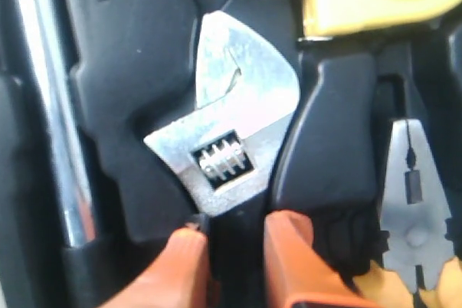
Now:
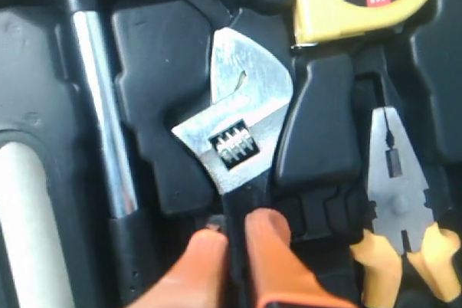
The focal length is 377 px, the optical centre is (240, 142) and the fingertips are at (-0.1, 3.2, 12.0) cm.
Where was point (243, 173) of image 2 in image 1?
[232, 195]
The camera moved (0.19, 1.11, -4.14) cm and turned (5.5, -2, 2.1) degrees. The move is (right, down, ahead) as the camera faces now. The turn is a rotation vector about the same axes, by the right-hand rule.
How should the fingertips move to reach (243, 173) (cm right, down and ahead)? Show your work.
Match in image 1: (232, 195)
Lens distortion: small
With the camera's turn undone = (232, 195) rotated by (-5.5, 2, -2.1) degrees = (248, 233)
Parallax in y = 233 - 173 = 60 px
Pixels from centre = 233 - 142 = 91 px
Depth = (focal length × move down - pixels from centre × move ahead) / parallax = (377 × 1.11 - 91 × (-4.14)) / 60 = (418.47 - (-376.74)) / 60 = 795.21 / 60 = 13.3 cm
Right of the camera = (x - centre x) × depth / focal length = (243 - 240) × 13.3 / 377 = 0.1 cm
Down from the camera = (y - centre y) × depth / focal length = (173 - 142) × 13.3 / 377 = 1.1 cm
From the fingertips = (right, down, depth) - fingertips = (0.1, 1.1, 13.3) - (-0.1, 3.2, 12.0) = (0.2, -2.1, 1.3) cm
Between the fingers? no
